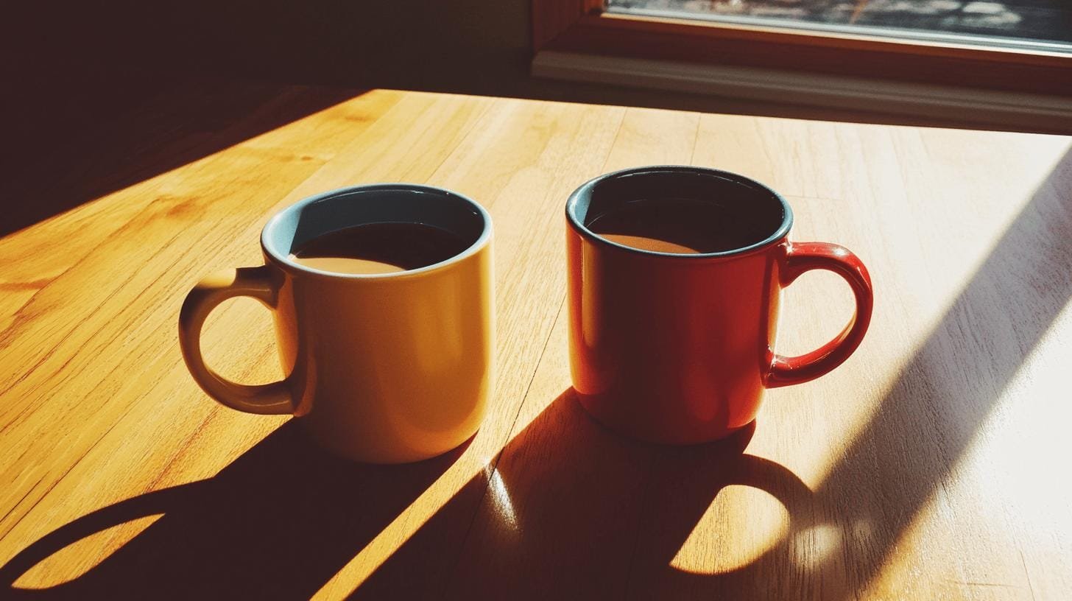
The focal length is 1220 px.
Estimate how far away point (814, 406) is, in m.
0.511
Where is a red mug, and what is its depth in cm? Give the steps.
Pixel: (690, 308)
Opposite edges: (570, 351), (853, 255)
Apparent size = sqrt((853 - 570)^2 + (351 - 255)^2) = 299 px
Physical size ≈ 11.1 cm
Distance from the camera = focal length * physical size / apparent size = 1220 * 11.1 / 299 = 45.3 cm
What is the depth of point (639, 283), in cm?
43.6
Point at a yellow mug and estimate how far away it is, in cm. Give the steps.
Pixel: (366, 328)
Opposite edges: (179, 317), (492, 336)
Apparent size = sqrt((492 - 179)^2 + (336 - 317)^2) = 314 px
Physical size ≈ 11.4 cm
Distance from the camera = focal length * physical size / apparent size = 1220 * 11.4 / 314 = 44.3 cm
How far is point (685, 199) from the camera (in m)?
0.489
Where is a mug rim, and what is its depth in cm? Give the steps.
Pixel: (372, 189)
Opposite edges: (261, 239), (490, 223)
Apparent size = sqrt((490 - 261)^2 + (239 - 223)^2) = 230 px
Physical size ≈ 8.3 cm
Distance from the camera = focal length * physical size / apparent size = 1220 * 8.3 / 230 = 44.0 cm
